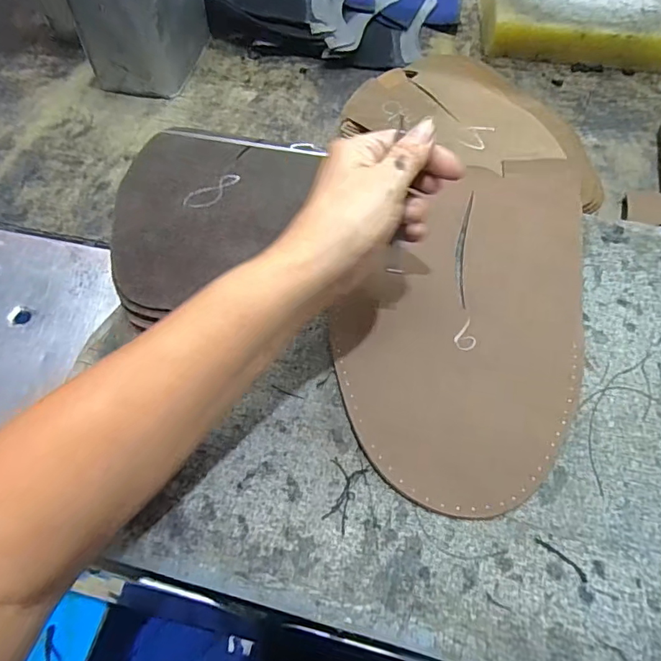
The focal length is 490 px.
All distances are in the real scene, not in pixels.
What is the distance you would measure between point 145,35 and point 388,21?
1.117 feet

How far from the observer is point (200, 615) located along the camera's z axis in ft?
1.300

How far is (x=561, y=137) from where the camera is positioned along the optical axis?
48.9 centimetres

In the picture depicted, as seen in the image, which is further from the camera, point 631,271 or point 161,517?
point 631,271

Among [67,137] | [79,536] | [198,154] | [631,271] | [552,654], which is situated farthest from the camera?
[67,137]

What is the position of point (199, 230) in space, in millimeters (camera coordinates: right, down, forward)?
(-95, -74, 354)

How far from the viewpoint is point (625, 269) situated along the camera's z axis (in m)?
0.349

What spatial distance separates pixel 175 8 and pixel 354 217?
0.475 m

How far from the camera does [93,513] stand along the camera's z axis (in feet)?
0.734

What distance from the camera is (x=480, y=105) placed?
19.93 inches

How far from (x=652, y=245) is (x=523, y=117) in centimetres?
21.6

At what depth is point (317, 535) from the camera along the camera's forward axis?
27.8 cm

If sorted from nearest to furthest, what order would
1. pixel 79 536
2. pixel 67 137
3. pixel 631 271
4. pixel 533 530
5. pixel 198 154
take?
1. pixel 79 536
2. pixel 533 530
3. pixel 631 271
4. pixel 198 154
5. pixel 67 137

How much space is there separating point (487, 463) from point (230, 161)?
0.286 metres

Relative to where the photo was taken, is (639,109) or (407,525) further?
(639,109)

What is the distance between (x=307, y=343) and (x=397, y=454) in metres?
0.092

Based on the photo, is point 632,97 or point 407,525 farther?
point 632,97

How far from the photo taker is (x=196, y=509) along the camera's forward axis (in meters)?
0.286

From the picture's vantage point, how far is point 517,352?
1.044 ft

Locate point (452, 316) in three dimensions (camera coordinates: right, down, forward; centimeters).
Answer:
(8.3, -1.1, 33.6)

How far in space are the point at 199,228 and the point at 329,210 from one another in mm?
158

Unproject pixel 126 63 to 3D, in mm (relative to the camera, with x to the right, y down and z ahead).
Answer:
(-241, -316, 553)

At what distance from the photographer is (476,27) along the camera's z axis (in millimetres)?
659
